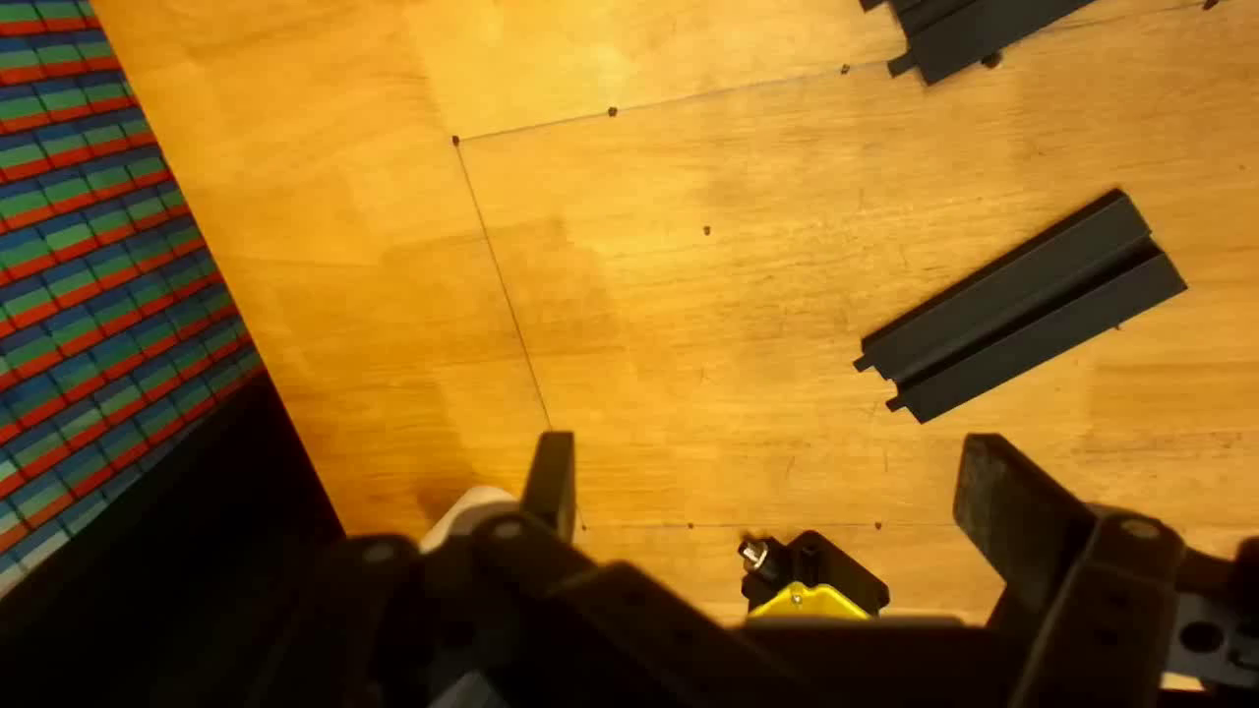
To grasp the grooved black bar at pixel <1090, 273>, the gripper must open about 65 mm.
